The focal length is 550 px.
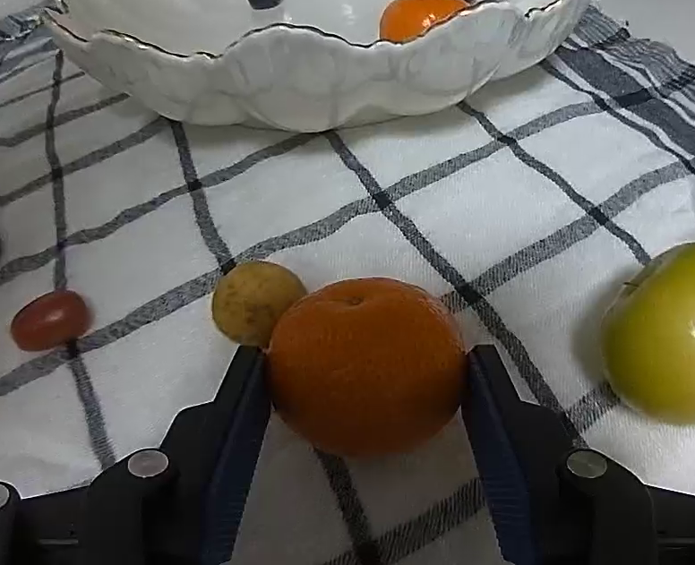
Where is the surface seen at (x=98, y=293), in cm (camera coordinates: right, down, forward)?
(-8.8, 0.6, 18.2)

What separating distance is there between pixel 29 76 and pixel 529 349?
34.0 centimetres

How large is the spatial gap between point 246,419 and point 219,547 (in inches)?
1.10

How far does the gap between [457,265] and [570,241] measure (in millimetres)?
41

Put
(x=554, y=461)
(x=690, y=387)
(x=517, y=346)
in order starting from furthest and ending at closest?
(x=517, y=346) → (x=690, y=387) → (x=554, y=461)

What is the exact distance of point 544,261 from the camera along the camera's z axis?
17.4 cm

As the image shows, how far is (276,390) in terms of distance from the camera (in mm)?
119

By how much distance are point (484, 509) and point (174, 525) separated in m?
0.082

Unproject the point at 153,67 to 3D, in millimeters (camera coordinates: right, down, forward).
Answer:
(-66, -70, 167)

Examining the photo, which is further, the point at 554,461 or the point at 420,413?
the point at 420,413

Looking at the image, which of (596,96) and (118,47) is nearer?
(118,47)

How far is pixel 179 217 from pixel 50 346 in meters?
0.070

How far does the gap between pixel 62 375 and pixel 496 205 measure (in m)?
0.161

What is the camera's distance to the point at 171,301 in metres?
0.177

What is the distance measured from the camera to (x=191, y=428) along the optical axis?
3.68 inches

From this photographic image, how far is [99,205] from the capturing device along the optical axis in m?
0.212

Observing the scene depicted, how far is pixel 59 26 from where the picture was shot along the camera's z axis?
185mm

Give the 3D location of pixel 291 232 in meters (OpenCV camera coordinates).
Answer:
(-0.020, -0.017, 0.192)

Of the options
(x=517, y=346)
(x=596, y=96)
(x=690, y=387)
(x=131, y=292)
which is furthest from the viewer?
(x=596, y=96)

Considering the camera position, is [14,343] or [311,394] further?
[14,343]

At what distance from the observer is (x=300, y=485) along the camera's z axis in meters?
0.136

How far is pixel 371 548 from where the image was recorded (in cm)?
12.4

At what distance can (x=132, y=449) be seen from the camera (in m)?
0.144
